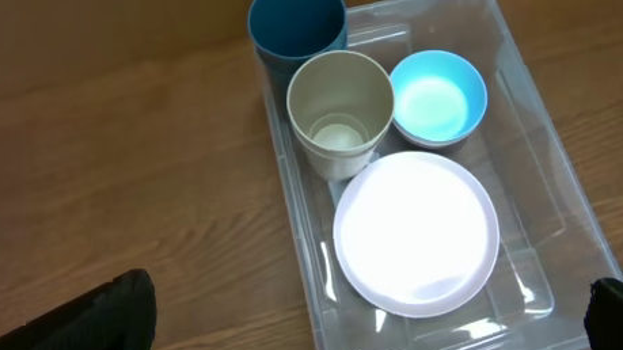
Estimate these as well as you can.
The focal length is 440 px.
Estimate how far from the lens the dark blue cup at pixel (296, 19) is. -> 0.447 m
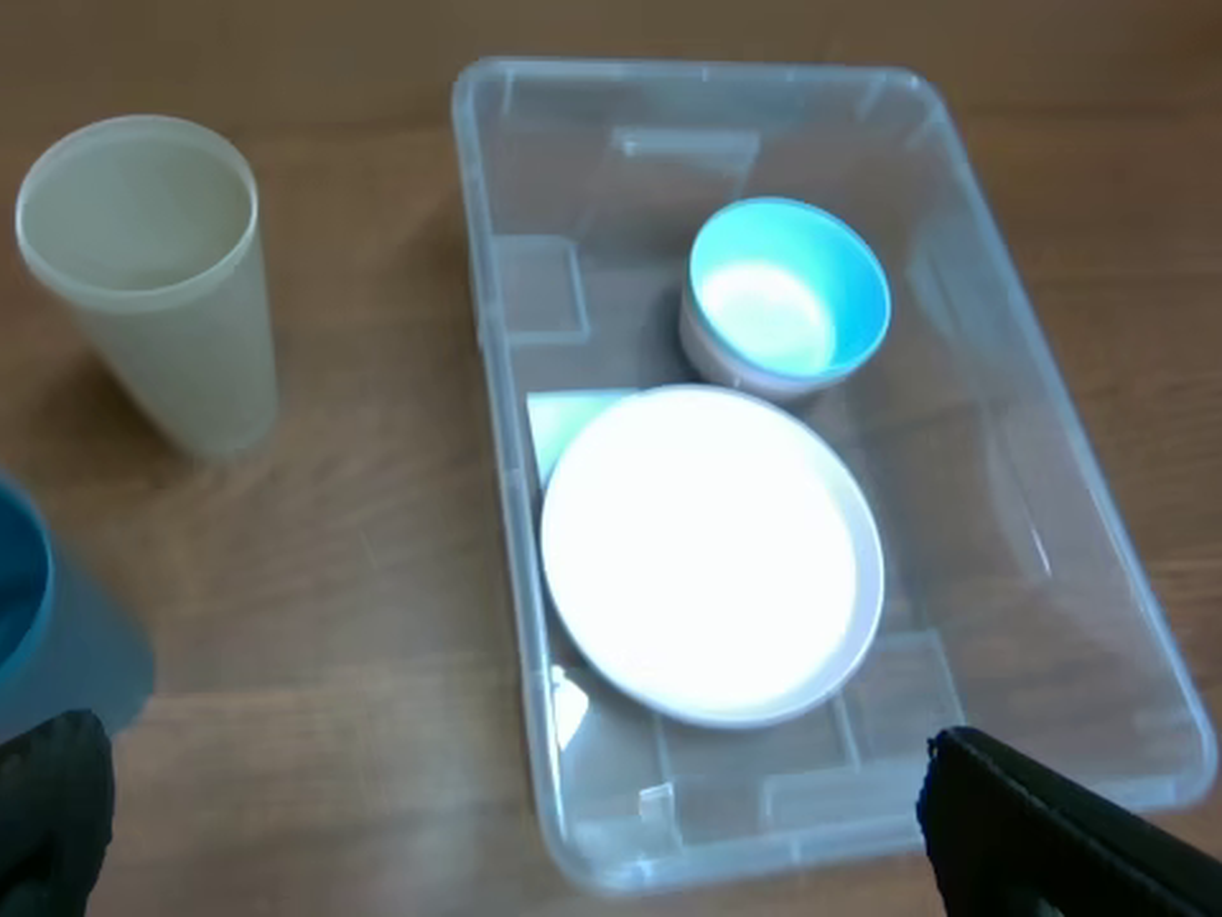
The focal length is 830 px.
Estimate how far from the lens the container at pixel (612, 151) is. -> 0.473 m
